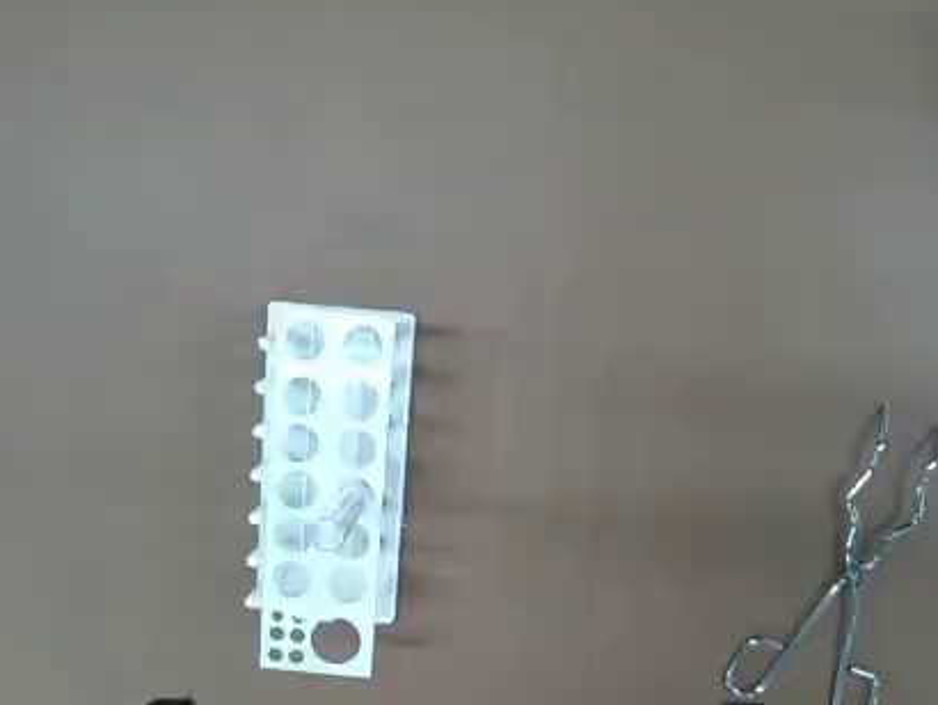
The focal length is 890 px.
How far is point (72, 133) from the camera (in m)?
0.592
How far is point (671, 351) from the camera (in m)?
0.605
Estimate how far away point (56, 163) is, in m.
0.595
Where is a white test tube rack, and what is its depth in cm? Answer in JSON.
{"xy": [330, 490], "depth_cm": 52.8}
